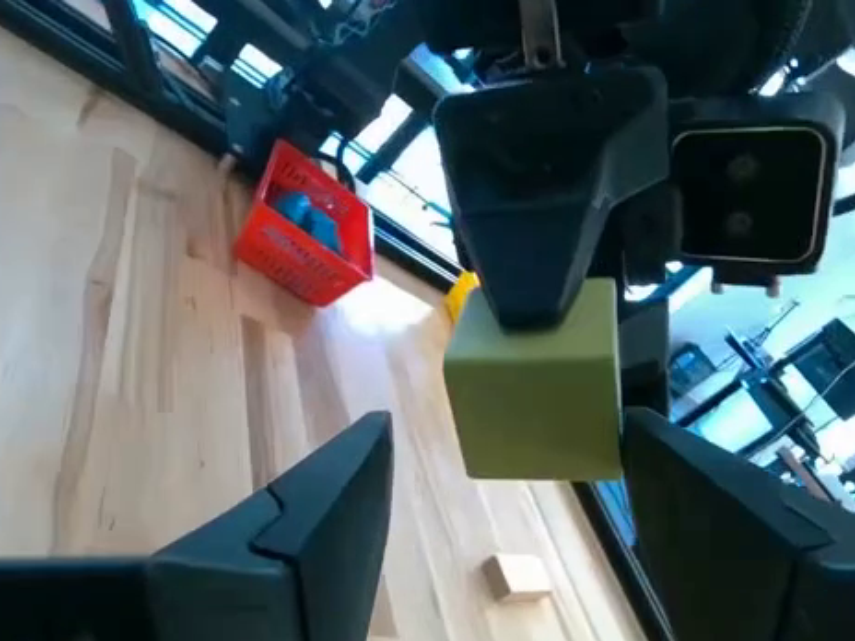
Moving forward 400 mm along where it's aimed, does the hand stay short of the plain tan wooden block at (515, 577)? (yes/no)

no

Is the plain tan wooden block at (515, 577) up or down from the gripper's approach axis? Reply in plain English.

In the gripper's frame, pointing straight at the plain tan wooden block at (515, 577) requires the gripper to move down.

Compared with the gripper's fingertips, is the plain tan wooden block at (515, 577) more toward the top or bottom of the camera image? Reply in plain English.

The plain tan wooden block at (515, 577) is nearer the bottom of the camera image than the gripper's fingertips.

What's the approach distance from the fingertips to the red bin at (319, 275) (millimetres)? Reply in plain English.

In the pointing direction, the distance still to close between the jaws and the red bin at (319, 275) is 390 mm.

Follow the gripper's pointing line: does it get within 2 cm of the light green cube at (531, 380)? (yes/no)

yes

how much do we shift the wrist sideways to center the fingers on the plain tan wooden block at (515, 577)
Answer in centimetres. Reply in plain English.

The side-to-side move that centers the gripper on the plain tan wooden block at (515, 577) is 3.2 cm to the right.

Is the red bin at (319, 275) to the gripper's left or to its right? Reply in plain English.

Relative to my fingers, the red bin at (319, 275) is on my left.

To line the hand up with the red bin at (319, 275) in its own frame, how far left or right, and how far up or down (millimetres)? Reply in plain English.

To center the red bin at (319, 275) on the tool axis, the gripper moves 125 mm to the left and 75 mm down.

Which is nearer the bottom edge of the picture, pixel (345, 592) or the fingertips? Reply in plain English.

Pixel (345, 592) is nearer the bottom of the picture than the fingertips.

